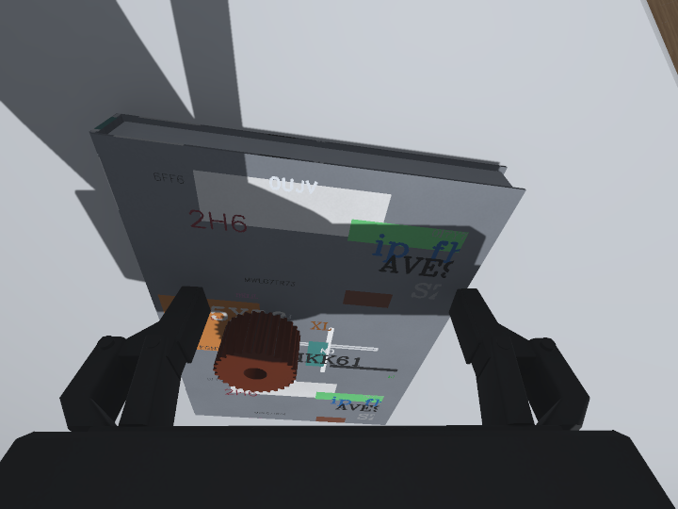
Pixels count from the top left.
**Question:** What is the depth value of the gear at (258, 350)? Answer in inches. Number only.
**Answer:** 5.4

**Question:** So how far is the gear at (258, 350) from the book at (304, 253)? Answer in inches. Number only.
**Answer:** 1.9

**Question:** Which of pixel (465, 44) and the book at (304, 253) is the camera farther from?
**Answer:** book at (304, 253)

**Question:** How far into the scene is pixel (85, 316), counting from the camera? Answer in inches. Number only.
**Answer:** 7.1

**Question:** pixel (574, 220) further than 4 in from cam
(Y/N)
**Answer:** Y

**Question:** From where this photo was taken, how far away is pixel (256, 105)? Answer in inches. Number only.
**Answer:** 4.2

